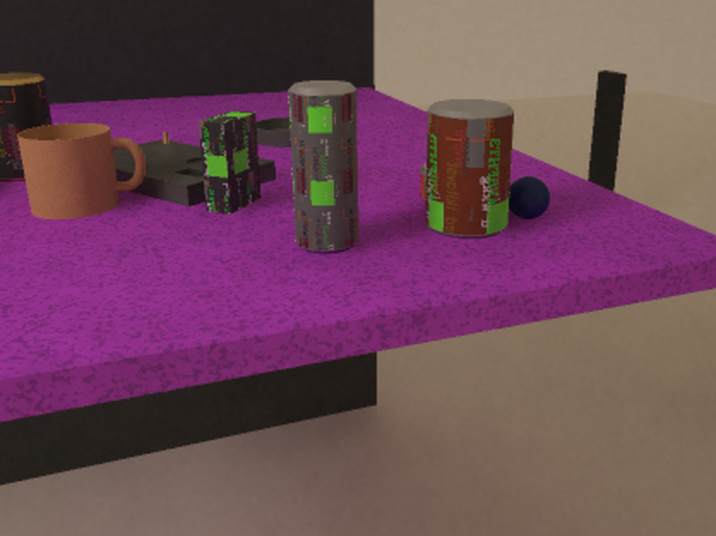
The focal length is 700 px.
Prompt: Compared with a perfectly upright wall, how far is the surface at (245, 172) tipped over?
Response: 0 degrees.

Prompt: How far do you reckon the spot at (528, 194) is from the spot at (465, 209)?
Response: 2.9 in.

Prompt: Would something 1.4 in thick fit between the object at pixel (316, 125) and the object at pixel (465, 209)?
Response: Yes.

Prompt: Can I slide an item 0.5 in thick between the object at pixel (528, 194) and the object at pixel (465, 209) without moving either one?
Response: No.

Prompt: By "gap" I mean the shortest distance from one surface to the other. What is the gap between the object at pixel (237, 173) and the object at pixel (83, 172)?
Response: 2.7 in.

